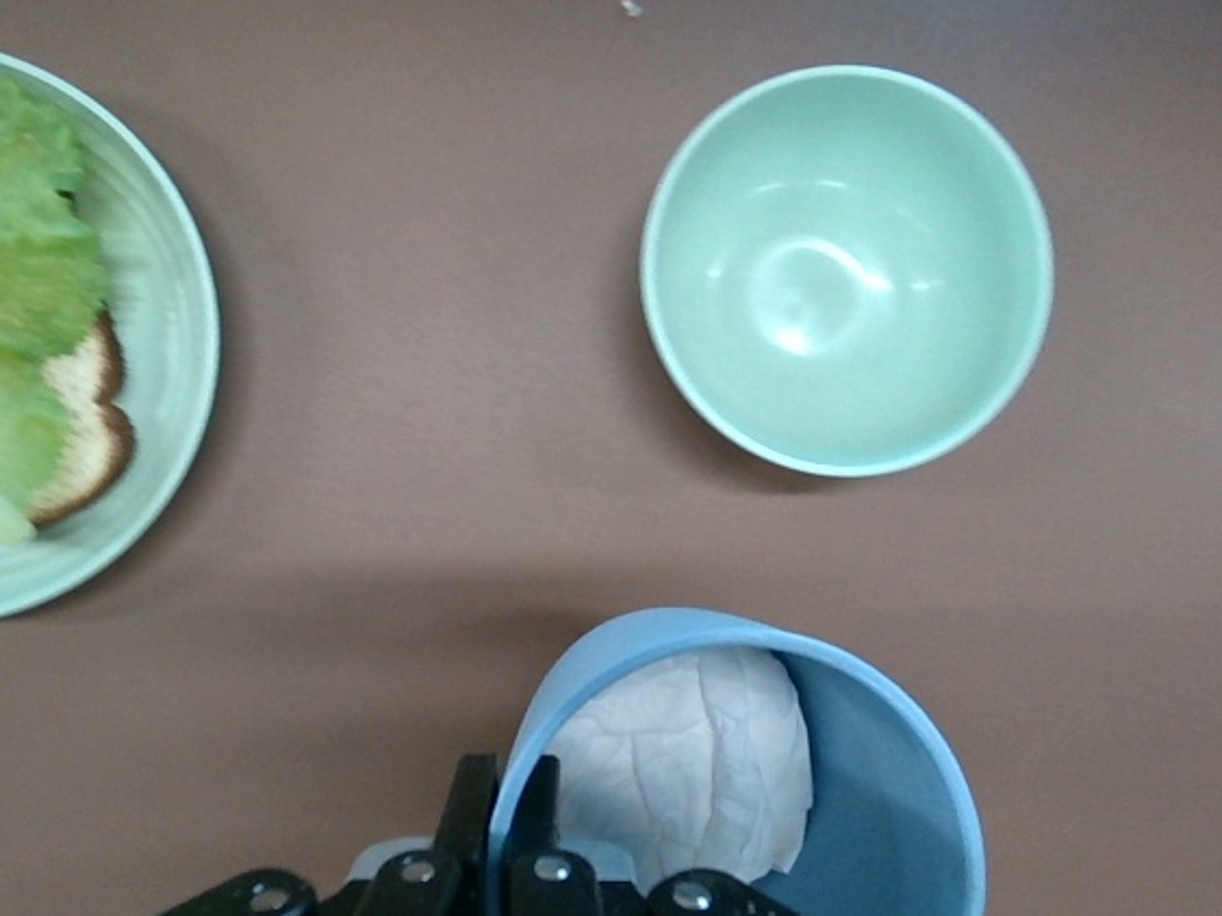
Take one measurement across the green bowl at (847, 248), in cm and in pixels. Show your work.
Actual size ≈ 13.6 cm
Edges: (641, 270), (1051, 270)
Apparent size = 1051 − 641 = 410 px
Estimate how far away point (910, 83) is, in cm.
27.4
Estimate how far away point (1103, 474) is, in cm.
33.6
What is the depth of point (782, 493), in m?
0.329
